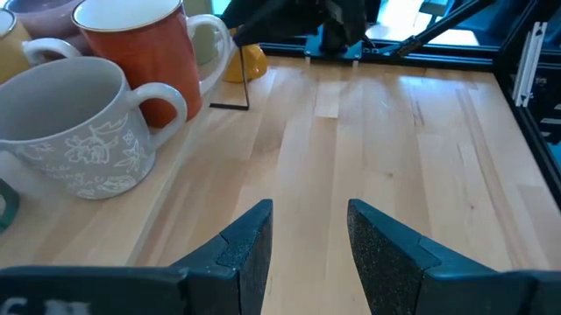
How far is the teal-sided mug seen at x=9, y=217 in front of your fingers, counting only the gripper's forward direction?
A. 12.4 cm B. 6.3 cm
A.

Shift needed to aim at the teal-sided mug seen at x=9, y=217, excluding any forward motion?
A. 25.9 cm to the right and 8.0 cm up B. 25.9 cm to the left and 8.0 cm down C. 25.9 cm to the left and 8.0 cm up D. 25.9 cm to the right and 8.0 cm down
B.

